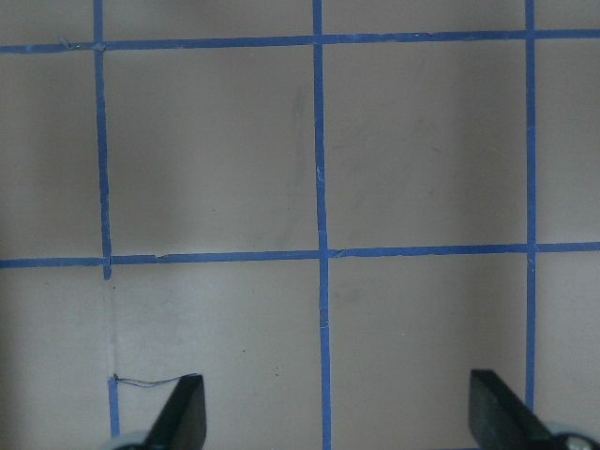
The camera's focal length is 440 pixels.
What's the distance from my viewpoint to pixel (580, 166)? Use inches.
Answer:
19
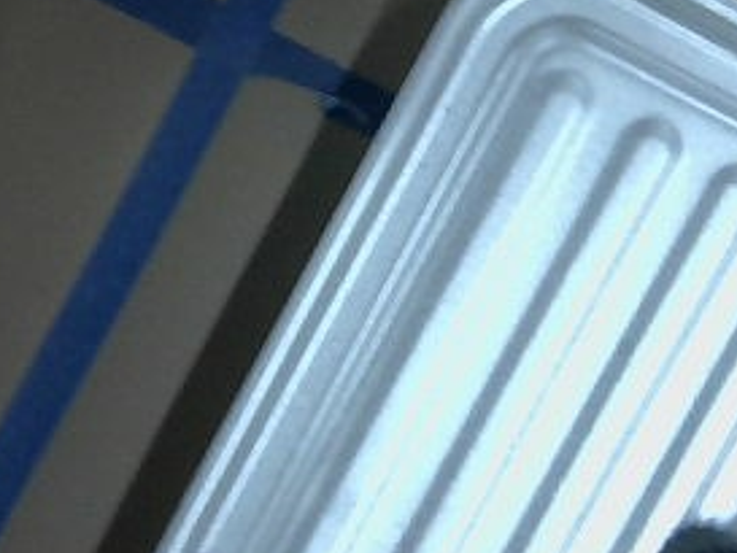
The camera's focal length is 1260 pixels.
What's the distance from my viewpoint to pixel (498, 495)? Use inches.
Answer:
9
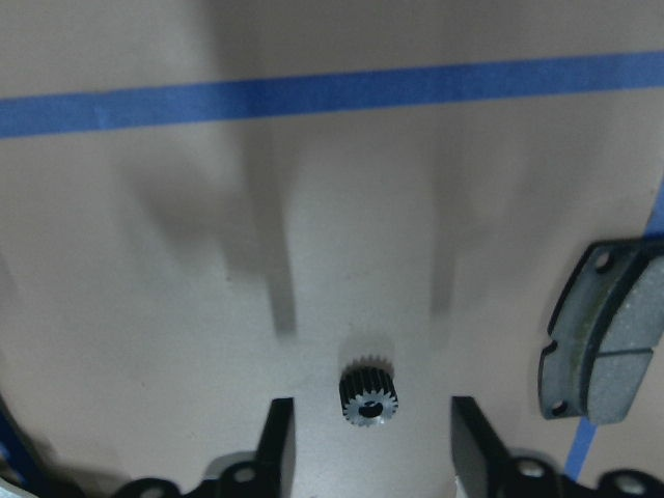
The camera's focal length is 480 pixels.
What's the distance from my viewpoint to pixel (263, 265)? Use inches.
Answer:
6
